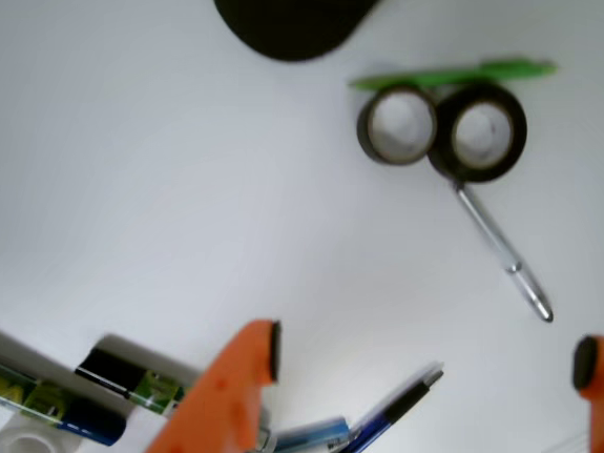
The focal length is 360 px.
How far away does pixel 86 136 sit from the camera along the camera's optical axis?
8.17 inches

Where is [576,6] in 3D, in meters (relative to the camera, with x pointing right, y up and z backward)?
(0.185, 0.148, -0.236)

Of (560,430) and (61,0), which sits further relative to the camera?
(560,430)

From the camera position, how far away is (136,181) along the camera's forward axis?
0.21 meters

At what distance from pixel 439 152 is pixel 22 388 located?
0.28 m

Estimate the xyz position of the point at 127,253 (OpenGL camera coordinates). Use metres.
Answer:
(-0.104, -0.017, -0.219)

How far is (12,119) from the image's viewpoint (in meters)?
0.20

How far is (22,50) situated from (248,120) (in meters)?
0.12

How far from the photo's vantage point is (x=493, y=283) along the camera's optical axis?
0.26 m

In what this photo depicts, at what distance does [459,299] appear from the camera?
256 millimetres

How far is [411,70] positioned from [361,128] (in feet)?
0.17

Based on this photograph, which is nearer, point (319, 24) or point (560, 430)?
point (319, 24)

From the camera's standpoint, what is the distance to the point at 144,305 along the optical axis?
0.737ft

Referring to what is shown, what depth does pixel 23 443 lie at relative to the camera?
8.61 inches

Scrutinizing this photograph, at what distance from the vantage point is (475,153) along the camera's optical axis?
0.23m

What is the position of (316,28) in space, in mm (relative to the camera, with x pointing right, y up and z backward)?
(8, 110, -204)

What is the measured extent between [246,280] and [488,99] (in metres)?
0.19

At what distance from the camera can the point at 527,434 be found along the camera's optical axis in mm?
278

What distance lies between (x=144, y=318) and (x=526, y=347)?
27.9 cm

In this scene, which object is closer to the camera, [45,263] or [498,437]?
[45,263]

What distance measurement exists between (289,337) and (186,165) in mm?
129
